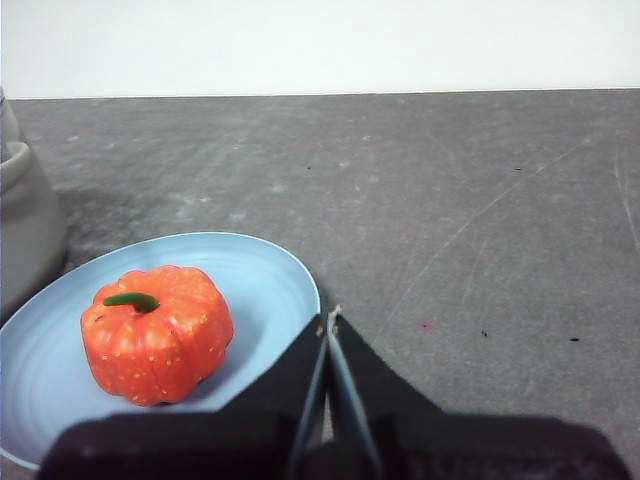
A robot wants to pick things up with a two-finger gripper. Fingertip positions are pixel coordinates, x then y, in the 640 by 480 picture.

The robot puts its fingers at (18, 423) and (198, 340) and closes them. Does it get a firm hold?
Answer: No

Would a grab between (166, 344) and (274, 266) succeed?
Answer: No

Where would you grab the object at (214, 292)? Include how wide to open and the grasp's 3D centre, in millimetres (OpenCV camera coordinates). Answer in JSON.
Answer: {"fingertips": [[74, 360], [234, 296]], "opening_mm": 90, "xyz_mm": [-96, 50, 258]}

